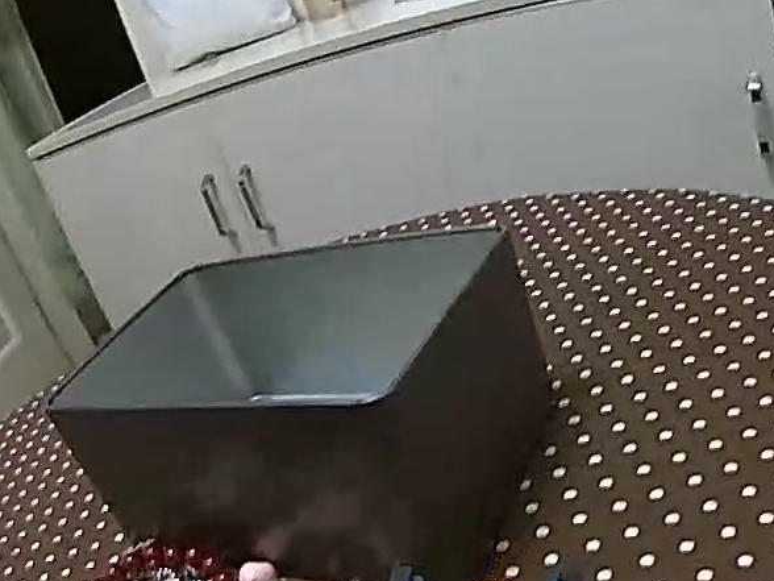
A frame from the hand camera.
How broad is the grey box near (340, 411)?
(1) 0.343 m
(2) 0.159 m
(2)
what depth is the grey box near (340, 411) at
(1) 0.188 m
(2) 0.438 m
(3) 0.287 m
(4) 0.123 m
(1)
